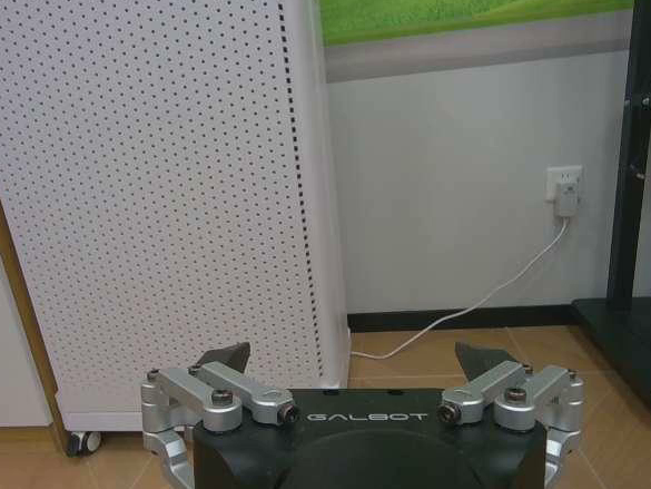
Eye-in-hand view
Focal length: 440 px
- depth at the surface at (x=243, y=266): 28.7 inches.
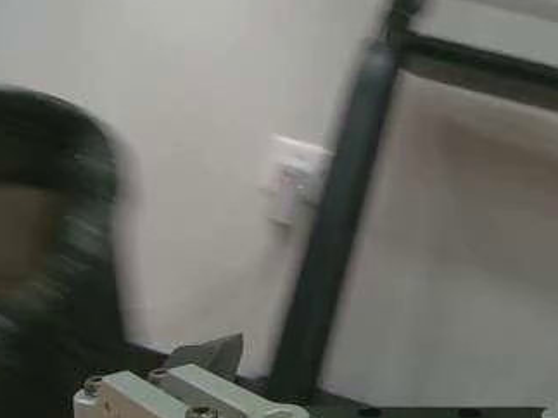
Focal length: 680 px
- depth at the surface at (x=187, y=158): 41.5 inches.
